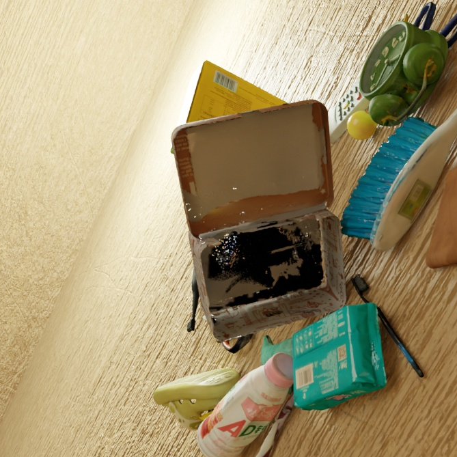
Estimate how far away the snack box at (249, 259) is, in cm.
102.2
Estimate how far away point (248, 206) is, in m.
0.696
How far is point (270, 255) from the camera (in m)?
0.924
